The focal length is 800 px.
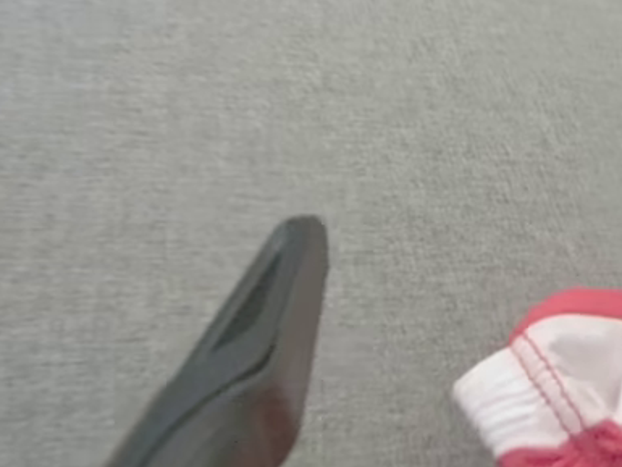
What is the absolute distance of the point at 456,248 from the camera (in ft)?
0.67

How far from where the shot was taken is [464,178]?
8.62 inches

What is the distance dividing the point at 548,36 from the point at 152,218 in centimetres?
15.6

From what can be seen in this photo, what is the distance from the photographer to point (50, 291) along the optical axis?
183mm

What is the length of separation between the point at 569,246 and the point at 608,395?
8.3cm

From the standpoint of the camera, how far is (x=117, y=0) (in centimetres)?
24.6

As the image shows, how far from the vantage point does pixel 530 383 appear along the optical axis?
13.6cm

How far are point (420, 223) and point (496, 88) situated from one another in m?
0.07

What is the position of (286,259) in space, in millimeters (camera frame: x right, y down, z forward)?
(-3, 3, 97)

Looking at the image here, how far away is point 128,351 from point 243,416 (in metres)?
0.10

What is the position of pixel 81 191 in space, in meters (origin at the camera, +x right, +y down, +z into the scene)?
(-0.053, -0.011, 0.199)

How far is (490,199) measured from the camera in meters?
0.21

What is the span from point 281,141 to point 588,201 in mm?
89

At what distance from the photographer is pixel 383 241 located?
0.20 m

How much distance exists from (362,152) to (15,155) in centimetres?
8.5

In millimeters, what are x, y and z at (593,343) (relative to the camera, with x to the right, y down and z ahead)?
(50, 20, 139)

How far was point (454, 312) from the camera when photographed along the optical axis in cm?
19.2

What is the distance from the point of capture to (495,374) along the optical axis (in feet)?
0.46
